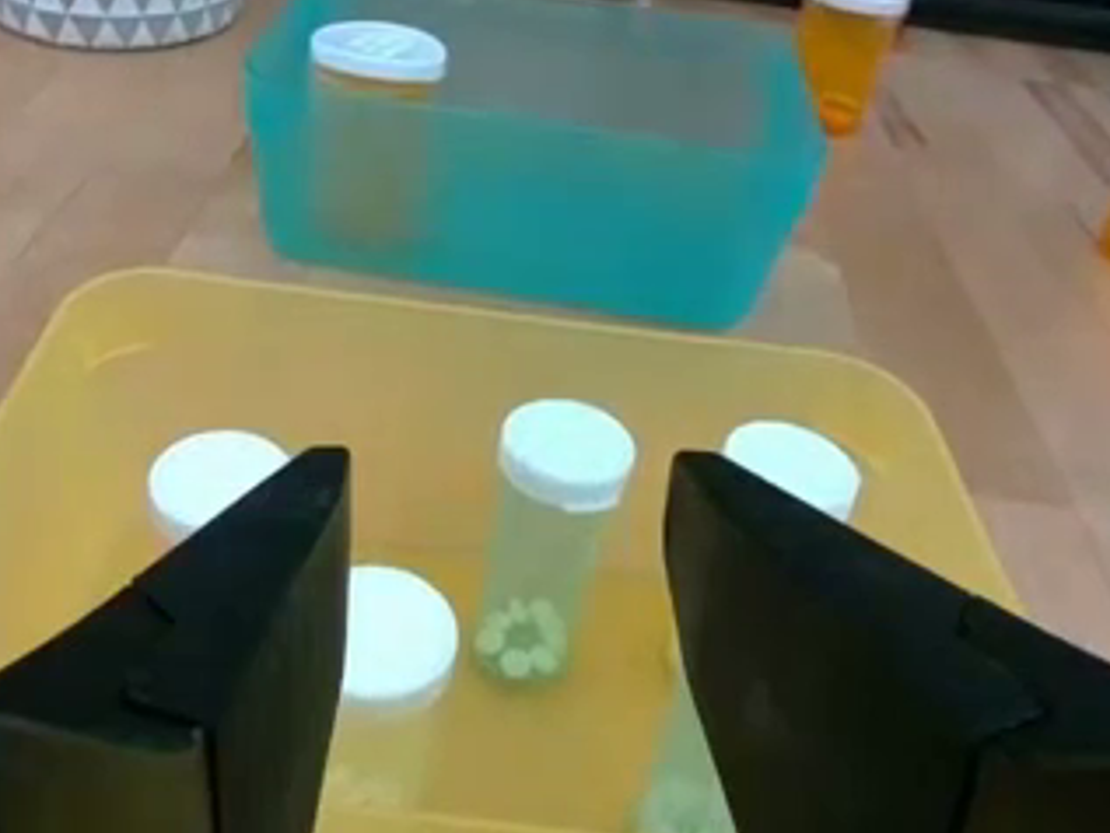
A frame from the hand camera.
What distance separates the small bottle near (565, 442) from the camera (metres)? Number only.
0.227

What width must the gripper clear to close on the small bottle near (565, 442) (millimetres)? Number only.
21

